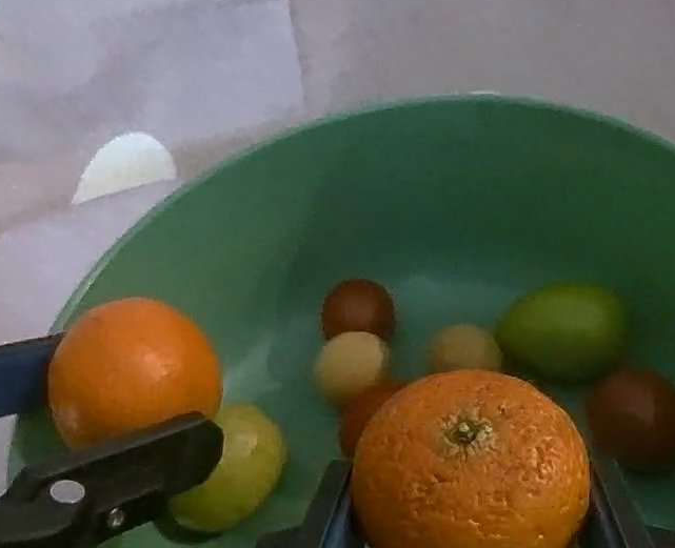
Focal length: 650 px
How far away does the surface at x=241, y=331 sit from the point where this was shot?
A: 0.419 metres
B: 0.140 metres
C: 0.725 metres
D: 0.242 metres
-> D
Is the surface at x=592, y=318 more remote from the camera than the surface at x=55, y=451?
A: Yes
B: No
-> A
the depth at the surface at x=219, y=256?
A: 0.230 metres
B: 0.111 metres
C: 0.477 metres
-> A
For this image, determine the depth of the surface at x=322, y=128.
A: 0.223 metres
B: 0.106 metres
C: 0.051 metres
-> A
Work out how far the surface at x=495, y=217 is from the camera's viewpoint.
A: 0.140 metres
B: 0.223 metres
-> B
